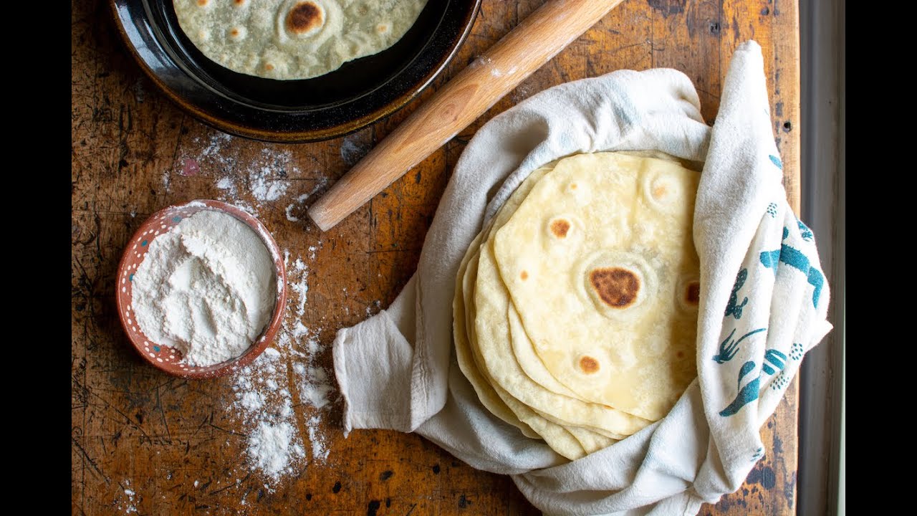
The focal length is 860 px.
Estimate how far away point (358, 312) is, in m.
0.634
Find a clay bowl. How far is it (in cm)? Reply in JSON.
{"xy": [137, 257], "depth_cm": 59.8}
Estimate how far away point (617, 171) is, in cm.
58.2
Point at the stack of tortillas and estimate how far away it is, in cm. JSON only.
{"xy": [582, 301], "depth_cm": 57.4}
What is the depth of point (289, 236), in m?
0.634
